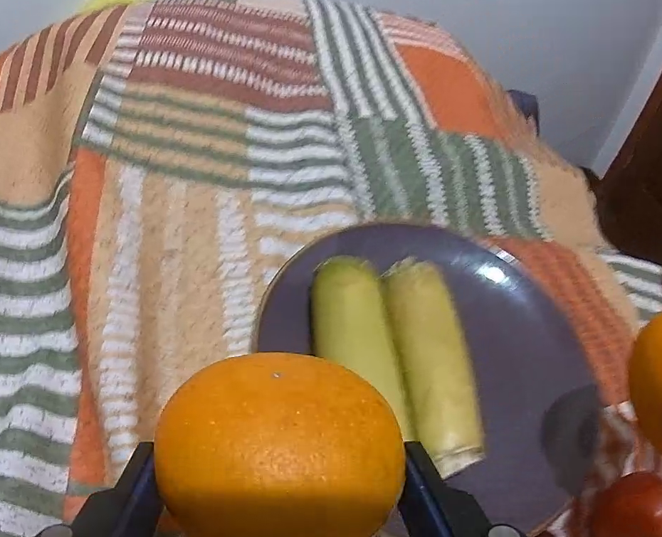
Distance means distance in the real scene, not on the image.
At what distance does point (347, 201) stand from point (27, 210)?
215 mm

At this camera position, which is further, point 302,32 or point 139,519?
point 302,32

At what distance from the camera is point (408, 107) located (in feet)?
1.360

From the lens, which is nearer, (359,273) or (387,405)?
(387,405)

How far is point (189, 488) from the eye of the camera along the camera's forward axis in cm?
8.3

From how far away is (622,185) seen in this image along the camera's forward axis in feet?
5.914

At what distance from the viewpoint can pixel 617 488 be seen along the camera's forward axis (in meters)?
0.162

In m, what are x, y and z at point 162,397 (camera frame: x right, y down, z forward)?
(-0.075, 0.056, 0.178)

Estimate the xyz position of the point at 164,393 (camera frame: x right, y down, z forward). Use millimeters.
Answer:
(-74, 55, 180)

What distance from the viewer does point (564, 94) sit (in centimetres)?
156.6

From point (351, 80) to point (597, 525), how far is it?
1.389 ft

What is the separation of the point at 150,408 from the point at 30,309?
101 millimetres

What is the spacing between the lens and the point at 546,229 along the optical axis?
409mm

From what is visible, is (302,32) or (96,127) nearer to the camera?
(96,127)

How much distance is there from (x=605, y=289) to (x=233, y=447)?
0.334m

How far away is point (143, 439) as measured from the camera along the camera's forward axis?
15.3cm

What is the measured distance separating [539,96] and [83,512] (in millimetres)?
1899

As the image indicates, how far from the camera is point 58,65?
29.3 cm

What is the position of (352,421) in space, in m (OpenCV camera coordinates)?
(0.005, 0.034, 0.093)

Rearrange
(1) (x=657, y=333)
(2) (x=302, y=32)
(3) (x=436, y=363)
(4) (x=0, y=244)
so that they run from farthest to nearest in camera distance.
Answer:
(2) (x=302, y=32)
(4) (x=0, y=244)
(3) (x=436, y=363)
(1) (x=657, y=333)

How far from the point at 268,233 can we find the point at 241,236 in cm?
1.7

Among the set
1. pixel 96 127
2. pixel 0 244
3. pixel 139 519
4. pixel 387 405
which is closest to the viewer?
pixel 139 519

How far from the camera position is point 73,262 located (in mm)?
190
